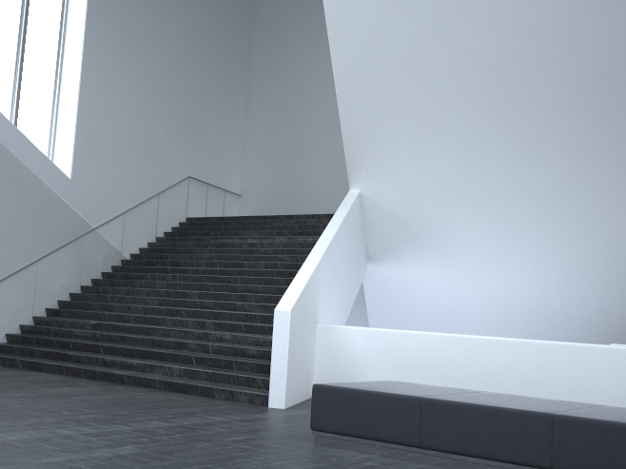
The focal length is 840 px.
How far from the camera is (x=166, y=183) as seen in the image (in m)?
21.2

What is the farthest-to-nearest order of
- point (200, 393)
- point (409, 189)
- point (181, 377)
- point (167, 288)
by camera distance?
point (167, 288) > point (409, 189) > point (181, 377) > point (200, 393)

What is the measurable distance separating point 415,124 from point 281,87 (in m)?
11.3

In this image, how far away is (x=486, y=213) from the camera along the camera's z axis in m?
15.0

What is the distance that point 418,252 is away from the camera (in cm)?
1712

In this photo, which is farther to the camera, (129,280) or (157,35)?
(157,35)

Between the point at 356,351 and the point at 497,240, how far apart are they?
431 cm

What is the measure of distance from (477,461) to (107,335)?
8.84 m

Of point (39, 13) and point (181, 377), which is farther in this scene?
point (39, 13)

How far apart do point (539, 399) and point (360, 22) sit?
7284mm

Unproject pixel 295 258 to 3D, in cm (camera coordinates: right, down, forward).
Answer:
(-36, 47, 1683)

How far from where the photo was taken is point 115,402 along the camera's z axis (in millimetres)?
10233

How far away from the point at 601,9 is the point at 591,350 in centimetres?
424

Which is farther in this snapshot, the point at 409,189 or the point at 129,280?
the point at 129,280

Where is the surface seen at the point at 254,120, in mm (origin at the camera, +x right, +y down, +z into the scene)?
(-1781, -3472, 25500)

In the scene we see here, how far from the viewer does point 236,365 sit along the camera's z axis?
12.3 metres

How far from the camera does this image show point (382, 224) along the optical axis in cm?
1711

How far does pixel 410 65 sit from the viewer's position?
1340cm

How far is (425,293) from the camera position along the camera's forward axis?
18.1 m

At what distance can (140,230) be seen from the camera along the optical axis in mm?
20030

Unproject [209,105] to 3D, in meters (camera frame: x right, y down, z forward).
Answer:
(-2.88, -3.61, 23.34)

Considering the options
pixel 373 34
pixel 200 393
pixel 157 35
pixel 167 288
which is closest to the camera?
pixel 200 393

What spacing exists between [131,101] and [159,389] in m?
9.30
